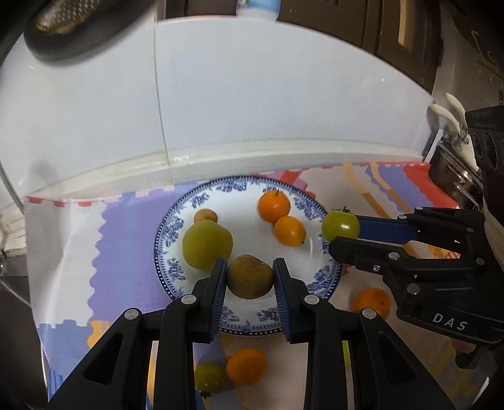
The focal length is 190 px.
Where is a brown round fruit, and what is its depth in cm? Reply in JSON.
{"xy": [249, 277], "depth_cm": 9.9}
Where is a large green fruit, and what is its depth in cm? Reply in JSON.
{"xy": [206, 243], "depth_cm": 16.9}
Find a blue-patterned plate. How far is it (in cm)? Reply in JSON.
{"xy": [176, 221], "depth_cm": 22.7}
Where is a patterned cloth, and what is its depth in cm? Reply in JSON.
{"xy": [126, 240], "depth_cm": 21.2}
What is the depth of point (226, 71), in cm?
19.1
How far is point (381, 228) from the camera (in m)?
0.120
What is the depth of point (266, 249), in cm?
21.7
